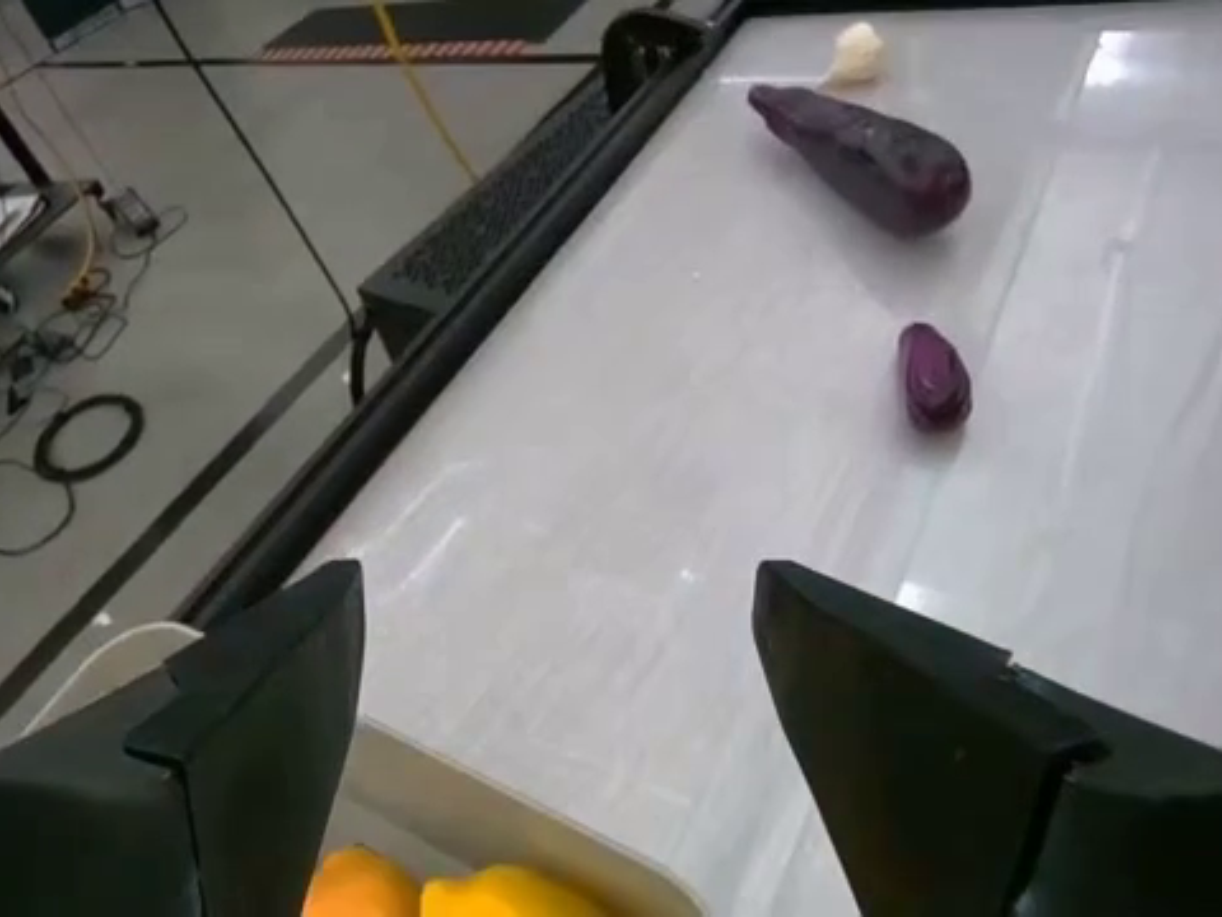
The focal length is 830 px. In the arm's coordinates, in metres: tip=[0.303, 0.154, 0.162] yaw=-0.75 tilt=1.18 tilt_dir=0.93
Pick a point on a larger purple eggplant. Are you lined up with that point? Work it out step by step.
Larger purple eggplant: pixel (879, 156)
Going straight down, the gripper lands at: (652, 861)
Offset right in the picture ≈ 0.148 m
Offset up in the picture ≈ 0.315 m
Picture right, in the arm's axes = (cos(yaw), sin(yaw)) = (cos(-0.75), sin(-0.75)) = (0.732, -0.682)
Picture up, in the arm's axes = (-sin(yaw), cos(yaw)) = (0.682, 0.732)
Move = offset right × picture right + offset up × picture up = 0.148 × (0.732, -0.682) + 0.315 × (0.682, 0.732) = (0.323, 0.130) m
New position = tip + move = (0.303, 0.154) + (0.323, 0.130) = (0.626, 0.284) m
Distance to move = √(0.323² + 0.130²) = 0.348 m
Lined up (within 0.02 m)? 0.348 ≥ 0.02, so no
